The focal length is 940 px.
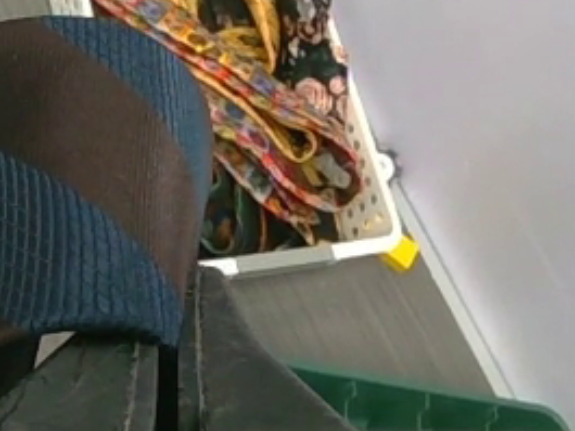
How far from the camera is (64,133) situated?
0.393 ft

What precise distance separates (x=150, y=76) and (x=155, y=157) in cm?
1.4

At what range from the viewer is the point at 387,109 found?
2.733ft

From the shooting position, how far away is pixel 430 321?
0.796 metres

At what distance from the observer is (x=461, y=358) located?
0.798 m

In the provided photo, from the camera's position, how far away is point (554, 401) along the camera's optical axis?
796mm

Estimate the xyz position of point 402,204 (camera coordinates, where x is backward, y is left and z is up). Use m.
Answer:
(-0.832, -0.097, 0.010)

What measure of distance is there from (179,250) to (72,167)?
1.7cm

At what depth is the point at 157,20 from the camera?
697 mm

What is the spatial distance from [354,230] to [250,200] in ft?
0.278

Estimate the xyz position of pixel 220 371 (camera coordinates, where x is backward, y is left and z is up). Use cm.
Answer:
(-9.5, 0.7, -1.6)

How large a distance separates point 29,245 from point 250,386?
0.036 metres

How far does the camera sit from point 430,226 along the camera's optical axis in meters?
0.834

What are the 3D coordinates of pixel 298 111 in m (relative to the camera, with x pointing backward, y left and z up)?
(-0.703, -0.006, 0.078)

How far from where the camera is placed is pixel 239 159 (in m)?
0.656

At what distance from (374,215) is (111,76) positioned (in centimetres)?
57.6

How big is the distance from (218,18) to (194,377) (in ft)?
2.236

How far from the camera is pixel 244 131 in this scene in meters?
0.657

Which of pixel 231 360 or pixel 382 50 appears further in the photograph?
pixel 382 50
